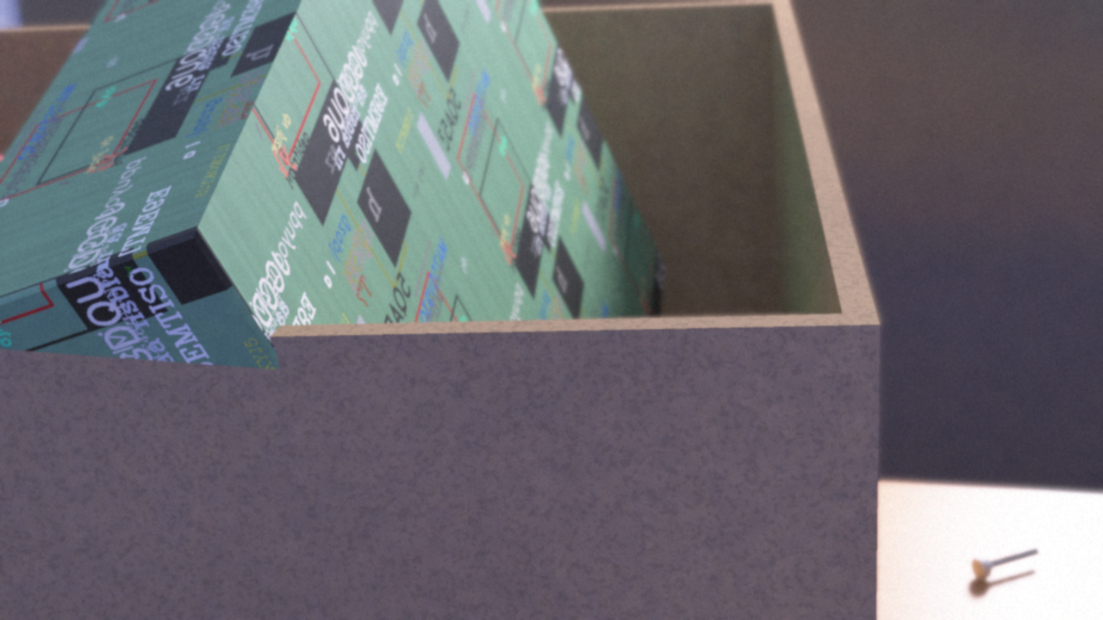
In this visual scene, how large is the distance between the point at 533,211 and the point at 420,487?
0.143m

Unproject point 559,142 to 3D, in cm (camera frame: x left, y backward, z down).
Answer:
(-0.2, -44.4, -4.2)

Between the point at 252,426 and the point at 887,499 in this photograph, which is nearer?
the point at 252,426

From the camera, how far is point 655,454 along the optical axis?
27.1cm

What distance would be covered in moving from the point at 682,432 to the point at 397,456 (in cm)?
4.4

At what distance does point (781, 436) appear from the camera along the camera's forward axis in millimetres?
268

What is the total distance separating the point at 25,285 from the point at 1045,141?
0.644 m

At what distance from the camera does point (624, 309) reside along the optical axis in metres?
0.455

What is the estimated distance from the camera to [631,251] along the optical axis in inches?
18.81

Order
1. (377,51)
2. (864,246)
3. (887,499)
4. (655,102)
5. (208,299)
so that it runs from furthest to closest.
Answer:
(864,246) → (887,499) → (655,102) → (377,51) → (208,299)

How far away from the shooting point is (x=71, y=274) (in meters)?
0.265

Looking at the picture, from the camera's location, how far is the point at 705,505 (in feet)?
0.894

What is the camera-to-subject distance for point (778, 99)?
508mm

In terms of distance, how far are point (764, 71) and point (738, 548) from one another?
296 millimetres

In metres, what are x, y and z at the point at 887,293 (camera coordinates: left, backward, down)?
(-0.165, -0.871, -0.008)

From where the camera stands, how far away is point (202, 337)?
10.58 inches

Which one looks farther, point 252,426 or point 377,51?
point 377,51
